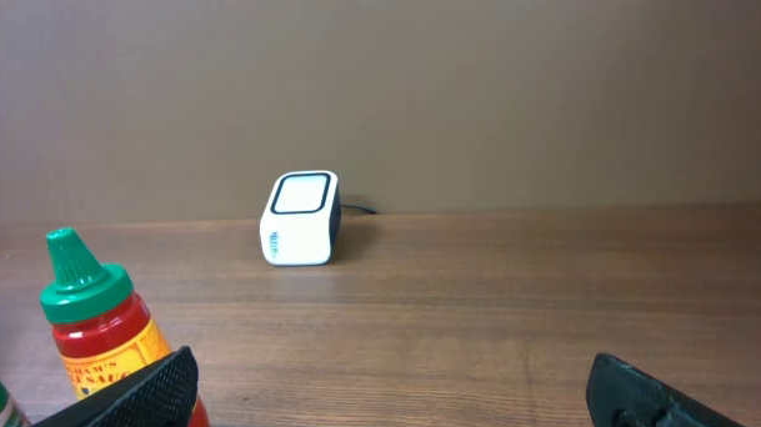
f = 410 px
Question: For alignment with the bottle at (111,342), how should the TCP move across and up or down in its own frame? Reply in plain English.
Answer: Shift 148 millimeters to the left and 74 millimeters down.

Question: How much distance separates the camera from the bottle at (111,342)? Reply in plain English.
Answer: I'd estimate 211 millimeters.

